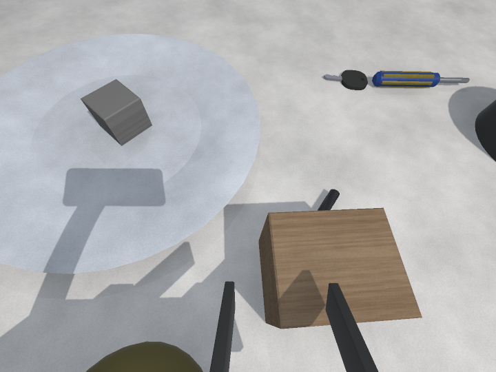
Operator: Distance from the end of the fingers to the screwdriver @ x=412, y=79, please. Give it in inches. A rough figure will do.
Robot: 10
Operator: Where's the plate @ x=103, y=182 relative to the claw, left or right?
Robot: left
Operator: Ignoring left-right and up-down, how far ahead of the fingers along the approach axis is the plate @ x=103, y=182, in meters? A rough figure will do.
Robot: 0.09
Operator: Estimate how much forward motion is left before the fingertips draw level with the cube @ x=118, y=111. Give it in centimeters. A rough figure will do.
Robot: 10
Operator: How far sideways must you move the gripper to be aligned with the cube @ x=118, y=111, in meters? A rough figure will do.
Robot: left: 0.11
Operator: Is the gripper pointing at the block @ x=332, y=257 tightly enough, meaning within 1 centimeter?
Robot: no
